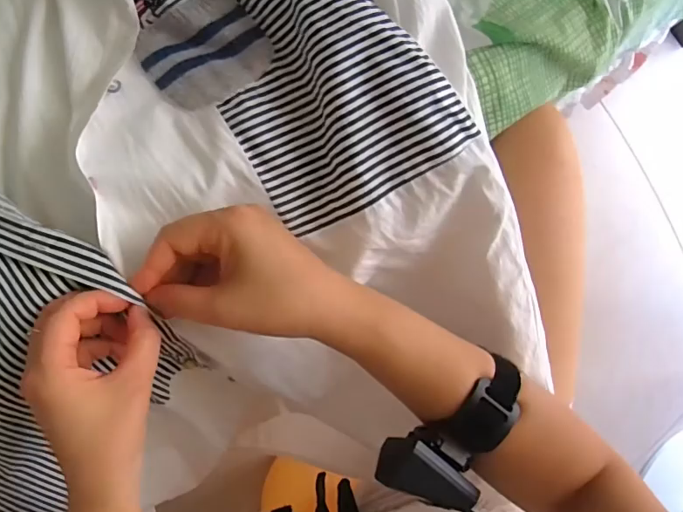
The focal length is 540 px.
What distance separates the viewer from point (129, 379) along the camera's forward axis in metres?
0.264

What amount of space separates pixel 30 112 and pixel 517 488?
0.406 meters

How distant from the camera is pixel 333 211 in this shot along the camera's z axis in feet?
1.103

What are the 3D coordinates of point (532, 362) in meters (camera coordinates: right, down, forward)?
(0.144, 0.071, 0.371)

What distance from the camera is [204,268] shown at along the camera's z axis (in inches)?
12.96

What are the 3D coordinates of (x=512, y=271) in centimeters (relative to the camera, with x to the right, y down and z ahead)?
(11.8, 0.7, 35.3)

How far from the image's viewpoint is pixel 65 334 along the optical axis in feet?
0.828

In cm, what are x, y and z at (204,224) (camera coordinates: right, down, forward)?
(-7.3, -1.7, 28.2)

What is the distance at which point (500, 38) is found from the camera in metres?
0.343

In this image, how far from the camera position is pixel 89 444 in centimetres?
24.1

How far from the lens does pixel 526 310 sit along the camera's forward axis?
0.362 m

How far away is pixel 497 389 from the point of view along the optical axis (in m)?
0.305

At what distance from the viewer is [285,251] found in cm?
28.5

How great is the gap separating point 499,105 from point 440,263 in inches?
4.88
